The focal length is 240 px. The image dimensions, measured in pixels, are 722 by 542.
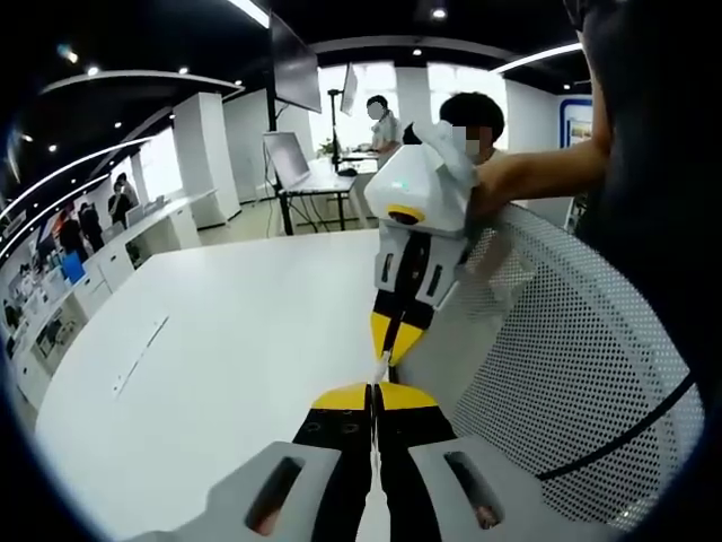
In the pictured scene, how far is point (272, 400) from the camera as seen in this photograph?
30.4 centimetres

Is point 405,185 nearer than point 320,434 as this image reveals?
No

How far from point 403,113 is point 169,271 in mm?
4059

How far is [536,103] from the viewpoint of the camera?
2578 millimetres

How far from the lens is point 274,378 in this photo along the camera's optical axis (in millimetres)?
340

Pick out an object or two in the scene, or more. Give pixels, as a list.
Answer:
- resealable bag [564,373]

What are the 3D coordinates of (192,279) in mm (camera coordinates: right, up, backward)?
(-582, -25, -635)

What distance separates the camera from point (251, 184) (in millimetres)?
4387

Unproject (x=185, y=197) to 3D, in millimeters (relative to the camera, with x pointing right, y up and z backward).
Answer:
(-3527, 1446, -3452)

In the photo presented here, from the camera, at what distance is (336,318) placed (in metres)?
0.456

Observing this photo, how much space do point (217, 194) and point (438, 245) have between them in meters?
4.560

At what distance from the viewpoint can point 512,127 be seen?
2968 millimetres

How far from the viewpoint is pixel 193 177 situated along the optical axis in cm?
329.6

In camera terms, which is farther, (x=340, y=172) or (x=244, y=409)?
(x=340, y=172)

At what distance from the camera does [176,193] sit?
136.62 inches

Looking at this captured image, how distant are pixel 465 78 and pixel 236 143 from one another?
15.064ft

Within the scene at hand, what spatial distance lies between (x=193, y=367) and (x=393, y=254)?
43.8 cm

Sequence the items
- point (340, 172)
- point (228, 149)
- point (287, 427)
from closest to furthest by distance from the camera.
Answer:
point (287, 427)
point (340, 172)
point (228, 149)
